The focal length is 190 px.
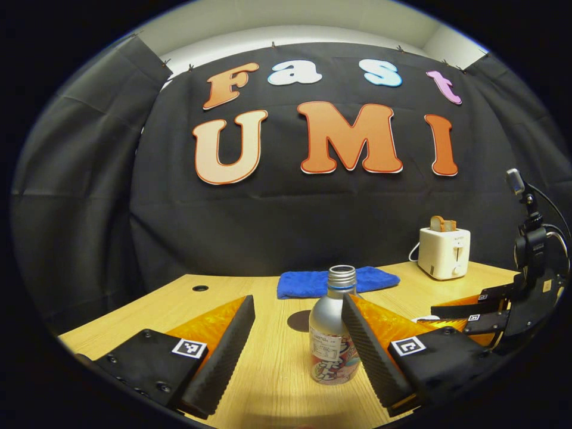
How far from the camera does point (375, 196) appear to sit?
0.43 meters

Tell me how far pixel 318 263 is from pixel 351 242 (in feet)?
0.33

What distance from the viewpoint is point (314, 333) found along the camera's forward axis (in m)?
0.12

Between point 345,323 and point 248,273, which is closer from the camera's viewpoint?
point 345,323

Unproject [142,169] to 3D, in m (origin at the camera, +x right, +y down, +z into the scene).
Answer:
(-0.462, -0.165, 0.468)

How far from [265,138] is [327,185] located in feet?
0.66

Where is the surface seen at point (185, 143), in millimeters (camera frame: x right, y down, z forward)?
(-293, -235, 464)

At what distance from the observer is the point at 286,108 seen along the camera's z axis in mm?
434

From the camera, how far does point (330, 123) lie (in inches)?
16.48

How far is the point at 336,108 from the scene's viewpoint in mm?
423

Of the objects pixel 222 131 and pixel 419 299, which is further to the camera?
pixel 222 131

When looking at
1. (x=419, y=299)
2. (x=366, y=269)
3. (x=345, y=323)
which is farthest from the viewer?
(x=366, y=269)

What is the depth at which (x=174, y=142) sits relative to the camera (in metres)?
0.47

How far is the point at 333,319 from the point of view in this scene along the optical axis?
118mm

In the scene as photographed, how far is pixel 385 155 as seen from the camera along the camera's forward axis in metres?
0.42

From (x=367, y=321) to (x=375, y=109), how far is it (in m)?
0.56

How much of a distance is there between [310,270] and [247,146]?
1.241ft
